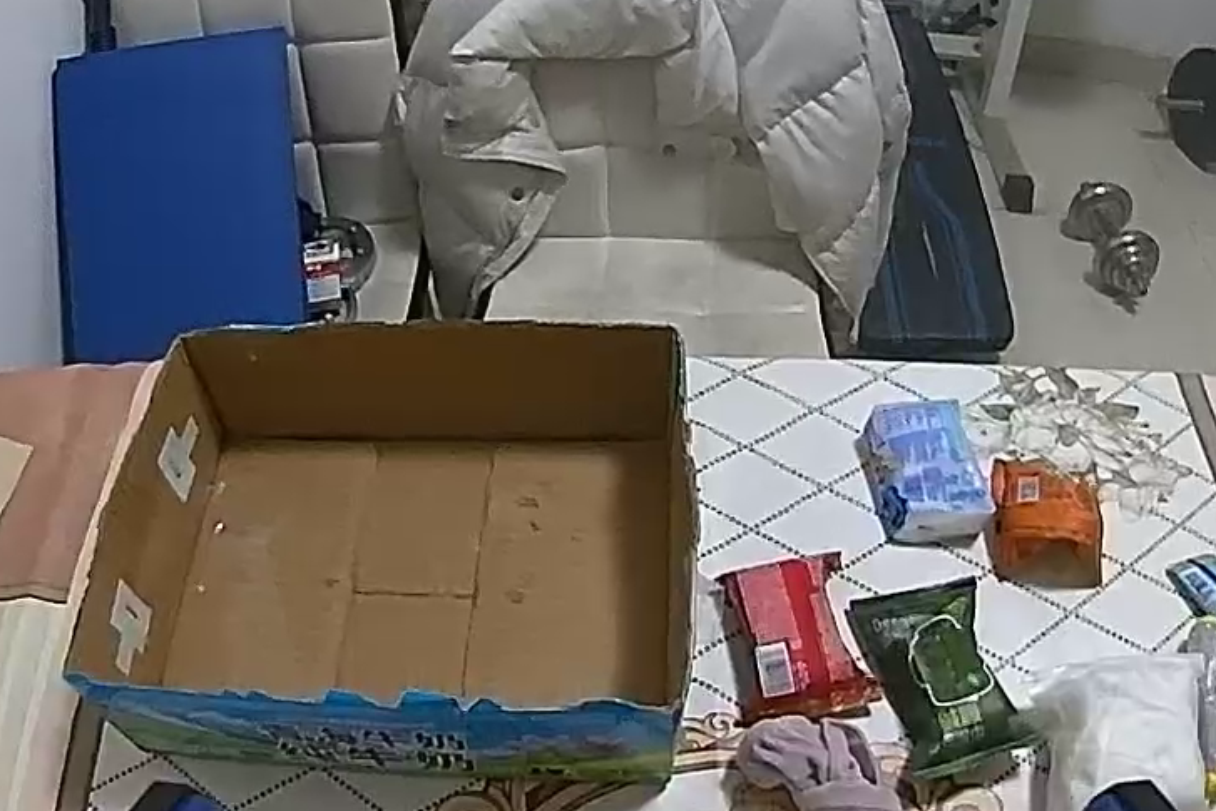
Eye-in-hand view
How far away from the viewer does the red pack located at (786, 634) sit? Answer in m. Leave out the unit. 0.584
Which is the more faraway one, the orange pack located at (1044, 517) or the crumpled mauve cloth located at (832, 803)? orange pack
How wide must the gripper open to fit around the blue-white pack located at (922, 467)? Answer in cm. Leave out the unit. 7.7
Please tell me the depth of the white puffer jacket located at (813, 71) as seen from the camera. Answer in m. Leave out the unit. 1.061
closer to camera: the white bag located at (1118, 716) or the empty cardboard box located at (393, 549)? white bag
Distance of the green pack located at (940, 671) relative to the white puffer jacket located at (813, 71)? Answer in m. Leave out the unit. 0.749
